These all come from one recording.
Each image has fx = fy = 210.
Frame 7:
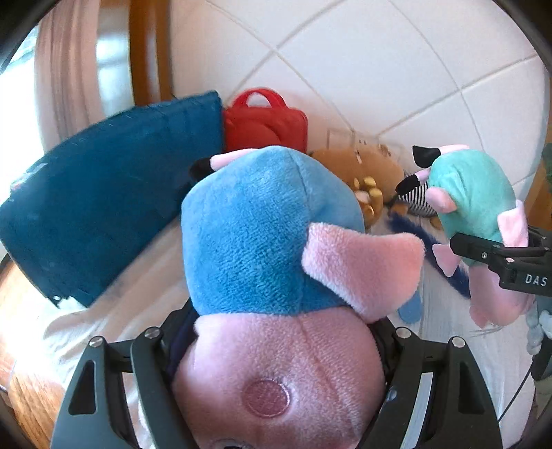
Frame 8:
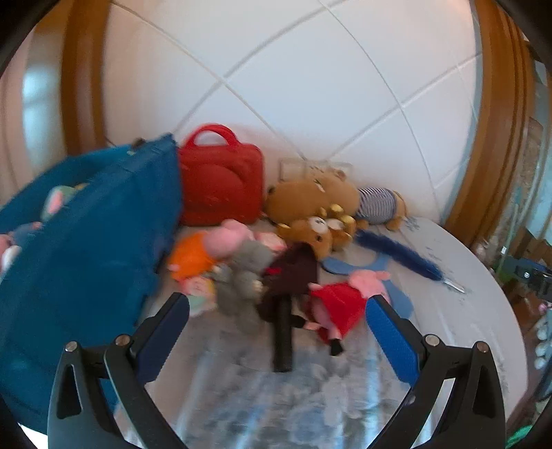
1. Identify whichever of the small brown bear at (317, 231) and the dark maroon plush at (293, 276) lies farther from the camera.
the small brown bear
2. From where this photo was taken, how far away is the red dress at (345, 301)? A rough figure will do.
35 cm
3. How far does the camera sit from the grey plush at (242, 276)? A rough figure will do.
39 cm
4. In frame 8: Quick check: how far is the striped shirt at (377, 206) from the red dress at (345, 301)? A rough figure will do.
42 cm
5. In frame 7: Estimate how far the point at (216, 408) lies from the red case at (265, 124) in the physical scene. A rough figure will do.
60 cm
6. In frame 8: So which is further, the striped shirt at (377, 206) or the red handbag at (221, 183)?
the striped shirt
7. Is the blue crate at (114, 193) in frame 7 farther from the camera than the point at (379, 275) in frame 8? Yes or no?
no
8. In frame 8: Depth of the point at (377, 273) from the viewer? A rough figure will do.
42 cm
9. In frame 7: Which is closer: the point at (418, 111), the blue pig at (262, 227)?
the blue pig at (262, 227)
